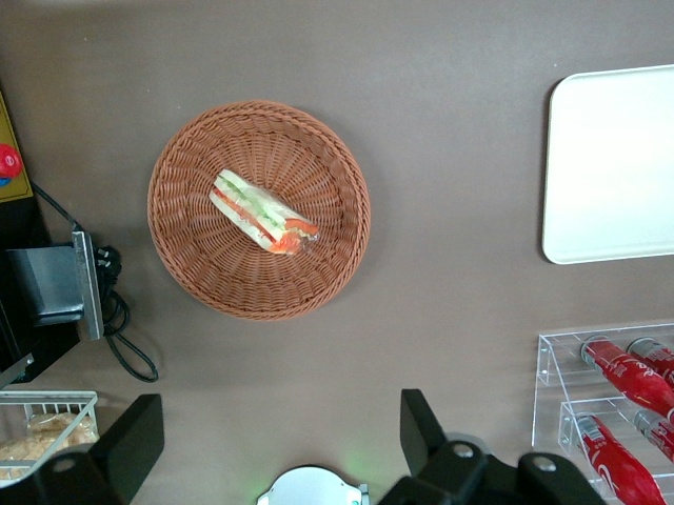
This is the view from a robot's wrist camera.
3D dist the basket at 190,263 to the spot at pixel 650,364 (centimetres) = 70
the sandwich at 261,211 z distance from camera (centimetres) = 48
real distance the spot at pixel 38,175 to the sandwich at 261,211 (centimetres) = 35
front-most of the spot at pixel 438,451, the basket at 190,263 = spot at pixel 438,451
